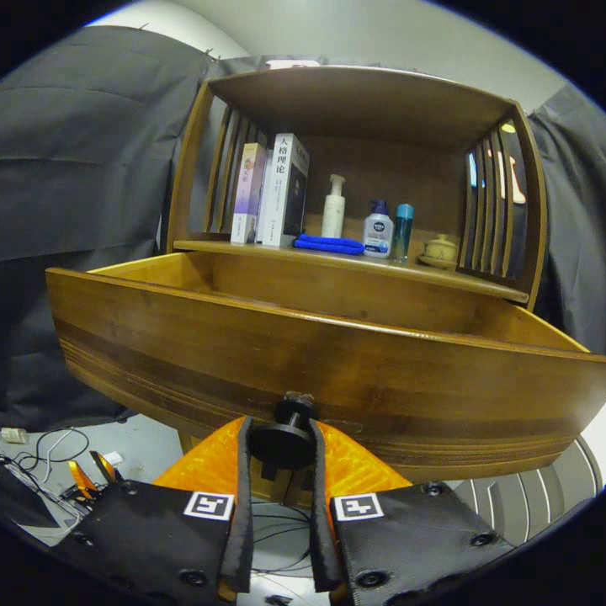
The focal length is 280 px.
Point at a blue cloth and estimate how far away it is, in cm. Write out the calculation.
Location: (330, 245)
Edges: (296, 240), (364, 249)
Span in the image = sqrt((364 - 296)**2 + (249 - 240)**2) = 69 px
Real span ~ 13.5 cm
Depth = focal length * real span / span in the image = 280 * 13.5 / 69 = 54.8 cm
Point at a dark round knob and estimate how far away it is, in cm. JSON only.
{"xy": [287, 437], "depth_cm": 12.6}
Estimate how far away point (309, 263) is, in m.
0.353
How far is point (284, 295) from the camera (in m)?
0.482
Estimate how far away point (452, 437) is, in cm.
14.7
